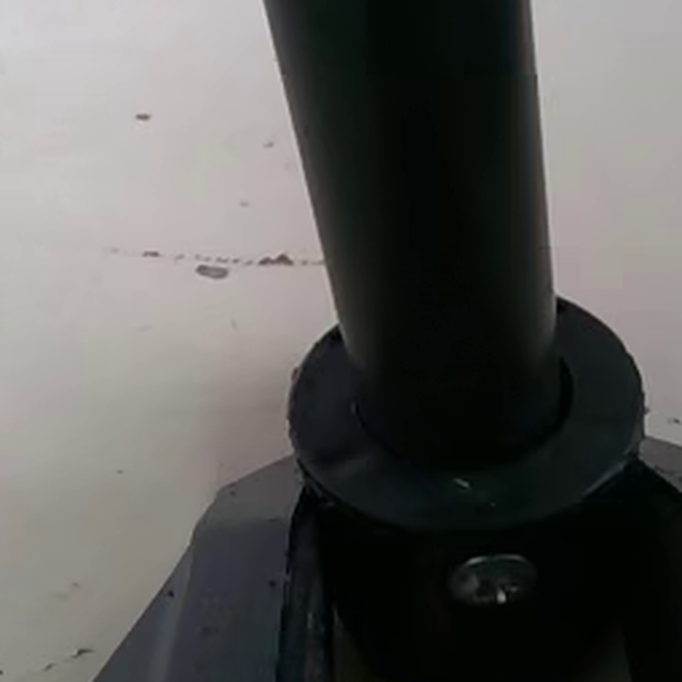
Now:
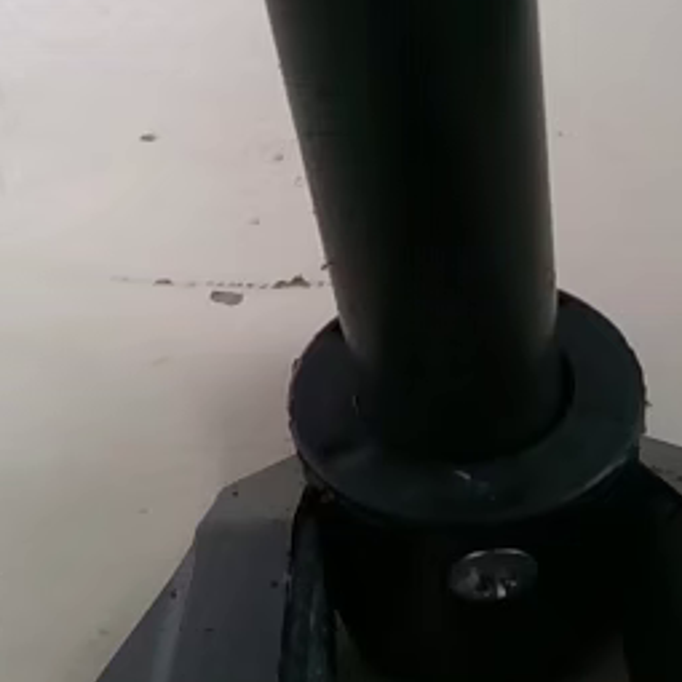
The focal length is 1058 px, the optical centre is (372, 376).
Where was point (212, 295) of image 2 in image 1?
[198, 269]
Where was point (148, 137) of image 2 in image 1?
[143, 116]
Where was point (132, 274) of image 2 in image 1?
[122, 247]
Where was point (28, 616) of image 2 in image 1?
[5, 571]
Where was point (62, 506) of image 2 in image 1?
[44, 467]
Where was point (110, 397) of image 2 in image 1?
[96, 364]
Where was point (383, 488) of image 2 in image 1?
moved
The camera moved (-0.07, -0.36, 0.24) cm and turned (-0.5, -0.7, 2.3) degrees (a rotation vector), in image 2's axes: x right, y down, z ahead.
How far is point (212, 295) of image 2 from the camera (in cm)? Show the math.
Same point in image 1: (198, 269)
Lens distortion: small
Without the rotation = (198, 269) rotated by (0.5, 0.7, -2.3) degrees = (207, 267)
Shift in y = 267 - 295 = -28 px
Pixels from centre = 267 - 376 = -109 px
Depth = (focal length * move down - pixels from centre * move ahead) / shift = (1058 * (-0.36) - (-109) * 0.24) / (-28) = (-380.88 - (-26.16)) / (-28) = -354.72 / (-28) = 12.7 cm
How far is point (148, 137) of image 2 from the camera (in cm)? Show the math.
Same point in image 1: (143, 116)
Lens distortion: small
Without the rotation = (143, 116) rotated by (0.5, 0.7, -2.3) degrees = (146, 116)
Shift in y = 116 - 137 = -21 px
Pixels from centre = 116 - 376 = -260 px
Depth = (focal length * move down - pixels from centre * move ahead) / shift = (1058 * (-0.36) - (-260) * 0.24) / (-21) = (-380.88 - (-62.4)) / (-21) = -318.48 / (-21) = 15.2 cm
